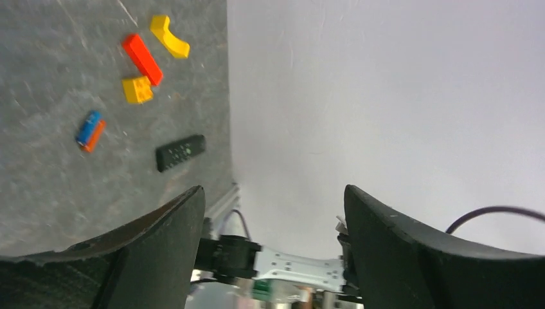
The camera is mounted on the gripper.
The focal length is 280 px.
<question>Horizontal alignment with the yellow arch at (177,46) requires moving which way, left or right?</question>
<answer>left</answer>
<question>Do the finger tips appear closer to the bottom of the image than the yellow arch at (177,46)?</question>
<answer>yes</answer>
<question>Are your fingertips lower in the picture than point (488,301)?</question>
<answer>no</answer>
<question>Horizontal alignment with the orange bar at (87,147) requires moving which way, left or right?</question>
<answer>left</answer>
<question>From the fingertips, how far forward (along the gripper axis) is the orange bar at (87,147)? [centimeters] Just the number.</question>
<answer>13.4</answer>
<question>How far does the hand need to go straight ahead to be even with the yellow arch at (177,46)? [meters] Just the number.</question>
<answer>0.365</answer>
